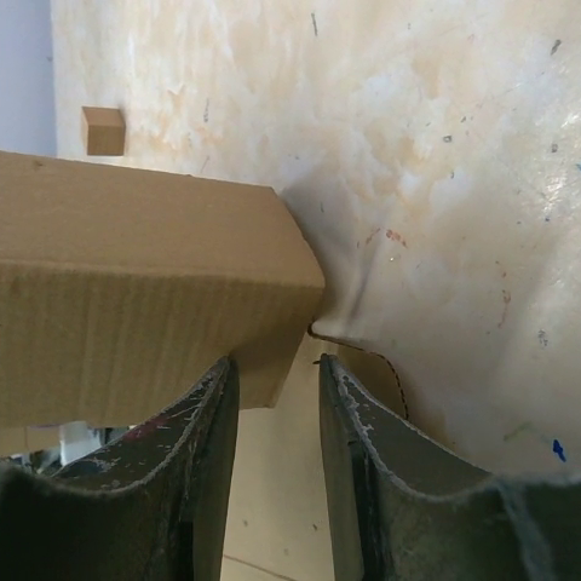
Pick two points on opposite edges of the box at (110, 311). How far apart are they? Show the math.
Real size ~ 7.7 cm
Opposite edges: (95, 425), (129, 168)
Size in the image = sqrt((129 - 95)**2 + (425 - 168)**2) = 259 px
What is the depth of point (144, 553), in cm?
5.5
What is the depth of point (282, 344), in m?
0.16
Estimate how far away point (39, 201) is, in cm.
13.3
